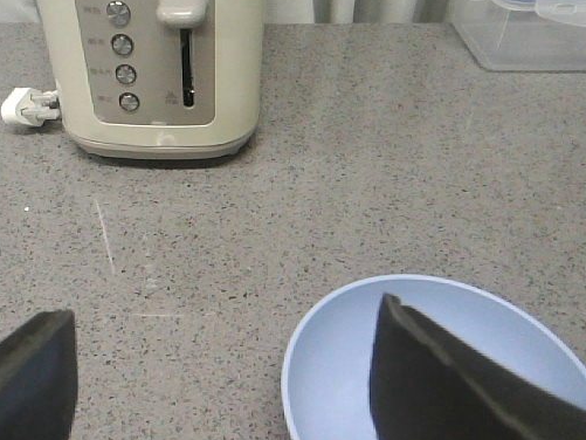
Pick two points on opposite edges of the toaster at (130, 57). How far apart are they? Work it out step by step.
True size ≈ 13.9 cm
Opposite edges: (50, 57), (261, 57)
Size in pixels = 261 - 50 = 211 px
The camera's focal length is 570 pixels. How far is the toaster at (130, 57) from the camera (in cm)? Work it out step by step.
Depth = focal length · true size / size in pixels = 570 · 13.9 / 211 = 37.5 cm
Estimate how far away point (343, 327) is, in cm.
28.5
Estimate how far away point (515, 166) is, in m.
0.440
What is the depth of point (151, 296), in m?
0.346
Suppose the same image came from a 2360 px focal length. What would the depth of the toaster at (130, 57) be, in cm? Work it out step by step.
Depth = focal length · true size / size in pixels = 2360 · 13.9 / 211 = 155.5 cm
